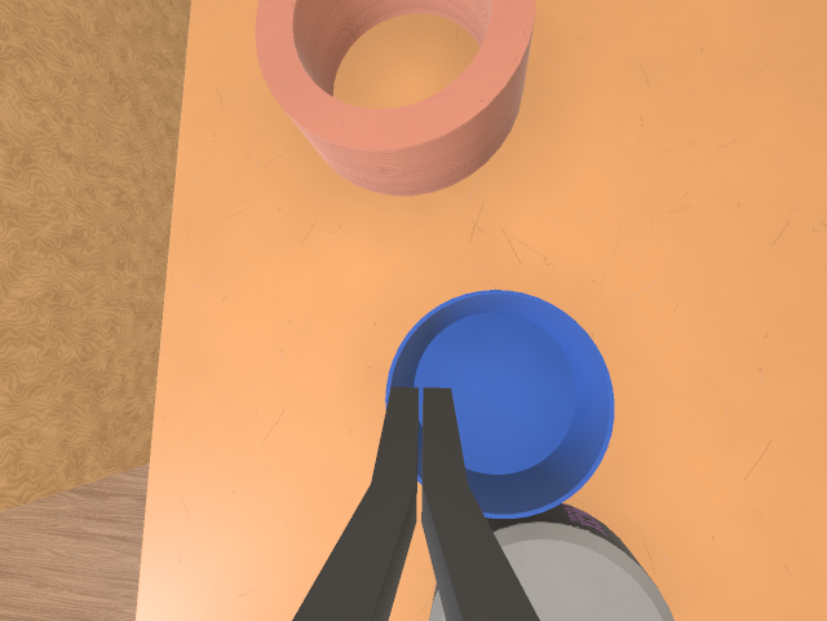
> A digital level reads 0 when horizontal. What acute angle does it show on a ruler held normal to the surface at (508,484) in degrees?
About 7°.
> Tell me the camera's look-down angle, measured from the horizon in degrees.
About 80°.
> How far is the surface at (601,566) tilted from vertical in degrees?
About 90°.
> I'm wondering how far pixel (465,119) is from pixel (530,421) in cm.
About 12.1cm.
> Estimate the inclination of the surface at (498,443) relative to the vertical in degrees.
About 90°.
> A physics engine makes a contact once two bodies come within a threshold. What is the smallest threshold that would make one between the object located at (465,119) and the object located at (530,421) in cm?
About 5.6cm.
